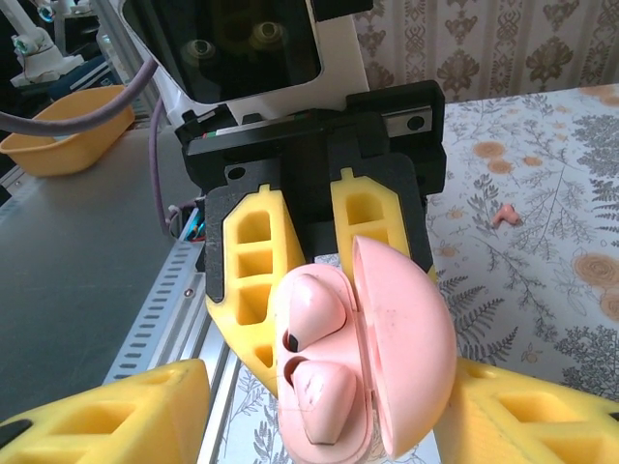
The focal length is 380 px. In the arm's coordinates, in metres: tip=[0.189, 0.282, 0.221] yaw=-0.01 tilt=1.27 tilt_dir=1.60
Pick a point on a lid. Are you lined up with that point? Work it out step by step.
Lid: pixel (410, 347)
Where the gripper would land if lowered vertically: (317, 375)
Gap right in the image ≈ 0.021 m
Gap up in the image ≈ -0.008 m, after correcting for the viewing angle (in raw pixels, the point is above the landing spot)
Image right, in the arm's axes = (cos(yaw), sin(yaw)) = (cos(-0.01), sin(-0.01)) = (1.000, -0.010)
Image up, in the arm's axes = (-sin(yaw), cos(yaw)) = (0.010, 1.000)
Move = gap right × image right + gap up × image up = 0.021 × (1.000, -0.010) + (-0.008) × (0.010, 1.000) = (0.021, -0.008) m
Goal = tip + move = (0.189, 0.282) + (0.021, -0.008) = (0.210, 0.274) m
Length of the move = √(0.021² + (-0.008)²) = 0.022 m
Lined up (within 0.02 m)? 0.022 ≥ 0.02, so no
